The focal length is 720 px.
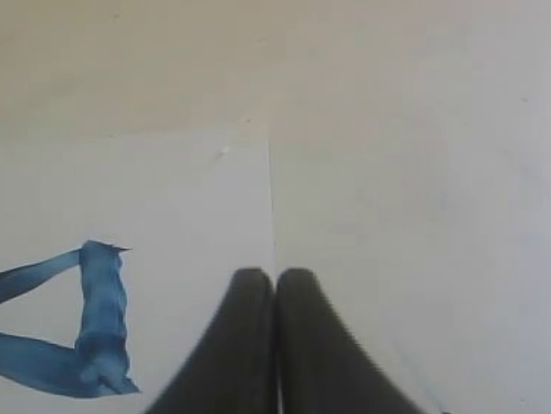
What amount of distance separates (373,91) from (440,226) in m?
0.12

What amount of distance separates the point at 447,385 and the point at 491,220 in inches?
3.84

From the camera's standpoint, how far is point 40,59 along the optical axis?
506mm

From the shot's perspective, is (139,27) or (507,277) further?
(139,27)

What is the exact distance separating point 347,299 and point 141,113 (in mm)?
194

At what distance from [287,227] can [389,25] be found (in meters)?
0.22

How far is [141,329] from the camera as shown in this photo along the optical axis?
1.056ft

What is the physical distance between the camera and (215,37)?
1.686ft

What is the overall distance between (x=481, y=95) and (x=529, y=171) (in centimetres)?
7.2

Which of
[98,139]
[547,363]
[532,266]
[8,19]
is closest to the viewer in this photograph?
[547,363]

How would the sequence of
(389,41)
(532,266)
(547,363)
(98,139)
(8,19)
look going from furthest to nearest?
(8,19), (389,41), (98,139), (532,266), (547,363)

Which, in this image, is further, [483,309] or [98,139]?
[98,139]

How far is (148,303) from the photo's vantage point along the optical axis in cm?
33.3

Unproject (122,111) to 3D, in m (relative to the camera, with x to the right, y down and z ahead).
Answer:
(-0.097, -0.060, 0.450)

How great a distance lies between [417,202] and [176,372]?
0.487 ft

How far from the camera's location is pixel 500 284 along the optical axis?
12.95 inches

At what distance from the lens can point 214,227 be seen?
0.37 meters

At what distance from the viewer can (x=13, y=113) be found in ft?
1.50

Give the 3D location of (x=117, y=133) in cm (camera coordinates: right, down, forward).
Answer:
(-9.6, -4.4, 43.2)

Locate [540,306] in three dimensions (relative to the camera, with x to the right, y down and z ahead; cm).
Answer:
(11.3, 4.2, 31.9)

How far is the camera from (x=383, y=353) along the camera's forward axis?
0.31m

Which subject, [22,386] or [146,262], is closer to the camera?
[22,386]

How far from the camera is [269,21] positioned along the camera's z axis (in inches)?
20.68
